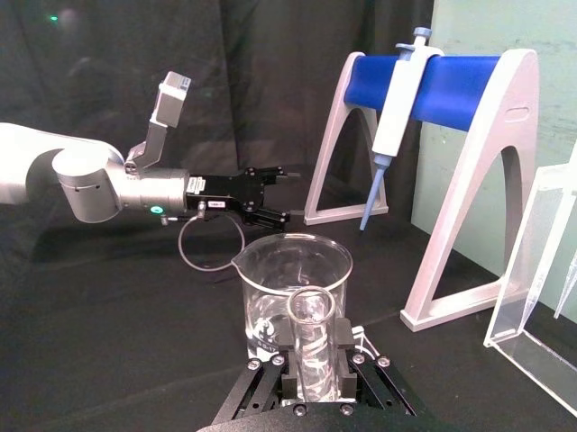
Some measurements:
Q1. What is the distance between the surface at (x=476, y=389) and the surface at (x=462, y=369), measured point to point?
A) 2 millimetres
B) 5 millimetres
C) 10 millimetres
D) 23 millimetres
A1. D)

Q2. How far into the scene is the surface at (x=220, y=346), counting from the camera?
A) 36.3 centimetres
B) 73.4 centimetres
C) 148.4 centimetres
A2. A)

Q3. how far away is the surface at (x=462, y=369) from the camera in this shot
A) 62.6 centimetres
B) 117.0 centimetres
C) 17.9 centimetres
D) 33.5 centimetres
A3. D)

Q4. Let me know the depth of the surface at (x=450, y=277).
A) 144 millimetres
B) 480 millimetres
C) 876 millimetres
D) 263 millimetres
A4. B)

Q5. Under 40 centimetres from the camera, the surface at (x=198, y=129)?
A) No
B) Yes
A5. A)

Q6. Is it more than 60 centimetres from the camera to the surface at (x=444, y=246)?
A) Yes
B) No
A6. B)

